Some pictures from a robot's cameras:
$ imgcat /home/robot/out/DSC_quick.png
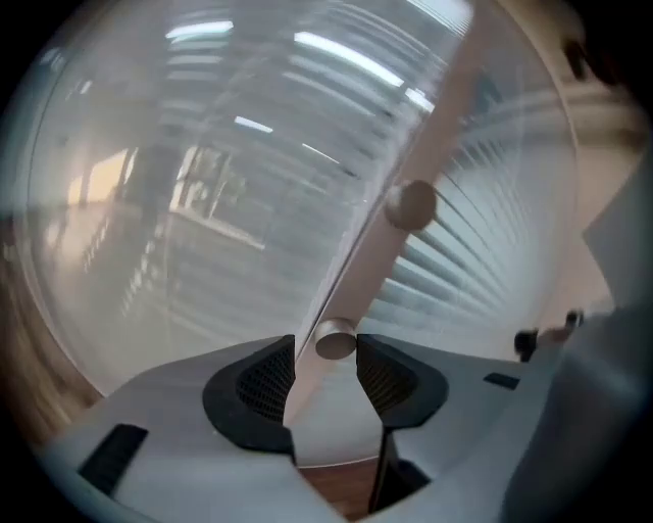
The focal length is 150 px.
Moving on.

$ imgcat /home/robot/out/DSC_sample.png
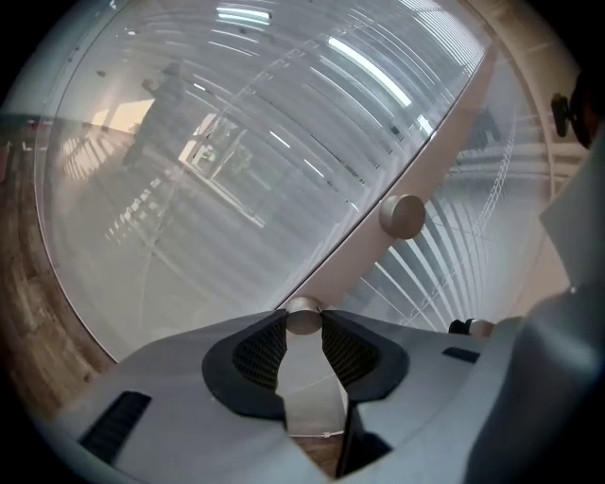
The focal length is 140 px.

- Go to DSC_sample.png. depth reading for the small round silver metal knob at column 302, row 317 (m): 0.097
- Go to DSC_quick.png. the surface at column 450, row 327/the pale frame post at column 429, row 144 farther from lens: surface at column 450, row 327
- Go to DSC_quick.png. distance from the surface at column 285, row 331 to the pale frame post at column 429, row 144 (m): 0.198
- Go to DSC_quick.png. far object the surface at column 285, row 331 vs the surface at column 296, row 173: surface at column 285, row 331
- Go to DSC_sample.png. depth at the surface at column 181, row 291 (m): 0.137
